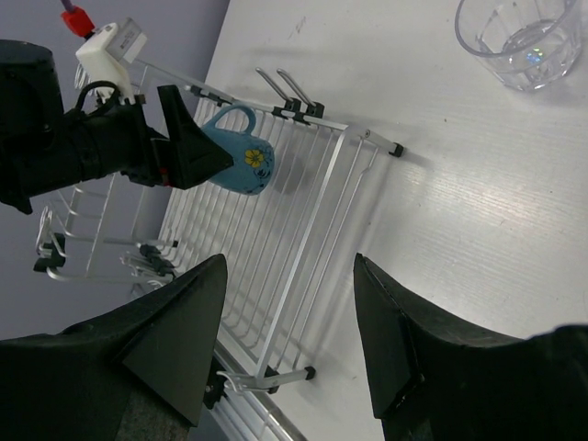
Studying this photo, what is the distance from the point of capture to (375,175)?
432 mm

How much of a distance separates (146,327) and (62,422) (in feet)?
0.079

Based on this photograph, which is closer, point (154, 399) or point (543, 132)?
point (154, 399)

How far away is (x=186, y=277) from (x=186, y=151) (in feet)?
0.888

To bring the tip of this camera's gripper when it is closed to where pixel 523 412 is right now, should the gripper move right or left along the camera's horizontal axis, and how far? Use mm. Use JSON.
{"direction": "right", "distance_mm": 30}

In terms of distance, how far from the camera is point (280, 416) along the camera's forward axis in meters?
0.482

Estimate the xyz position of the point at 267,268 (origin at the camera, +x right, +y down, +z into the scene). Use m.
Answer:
(-0.050, 0.075, 0.536)

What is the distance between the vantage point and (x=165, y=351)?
8.5 cm

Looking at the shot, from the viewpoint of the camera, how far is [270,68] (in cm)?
60.2

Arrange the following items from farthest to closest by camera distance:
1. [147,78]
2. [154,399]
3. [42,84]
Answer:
1. [147,78]
2. [42,84]
3. [154,399]

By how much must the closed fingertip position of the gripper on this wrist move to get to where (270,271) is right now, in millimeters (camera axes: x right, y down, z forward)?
(-40, 60, 386)

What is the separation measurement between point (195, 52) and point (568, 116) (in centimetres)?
69.5

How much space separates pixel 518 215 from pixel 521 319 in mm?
91

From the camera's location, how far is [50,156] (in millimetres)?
300

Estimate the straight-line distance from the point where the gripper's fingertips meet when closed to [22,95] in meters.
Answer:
0.251

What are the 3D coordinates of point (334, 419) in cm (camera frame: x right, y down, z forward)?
(4.0, 23.9, 42.4)

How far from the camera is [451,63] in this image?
385 mm

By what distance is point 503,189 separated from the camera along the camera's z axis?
0.333 m

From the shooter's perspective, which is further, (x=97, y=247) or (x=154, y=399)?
(x=97, y=247)

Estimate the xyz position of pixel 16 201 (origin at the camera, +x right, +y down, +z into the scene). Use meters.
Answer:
(-0.238, -0.014, 0.298)

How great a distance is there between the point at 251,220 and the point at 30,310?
508mm

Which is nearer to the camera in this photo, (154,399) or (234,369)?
(154,399)

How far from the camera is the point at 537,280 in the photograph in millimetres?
305

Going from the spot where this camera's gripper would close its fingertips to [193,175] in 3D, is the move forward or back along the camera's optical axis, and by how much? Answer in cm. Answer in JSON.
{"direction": "forward", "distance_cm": 22.8}

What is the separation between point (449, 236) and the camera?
36.1 centimetres

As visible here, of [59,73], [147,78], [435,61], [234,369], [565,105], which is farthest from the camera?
[59,73]

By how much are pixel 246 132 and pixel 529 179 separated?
1.127 feet
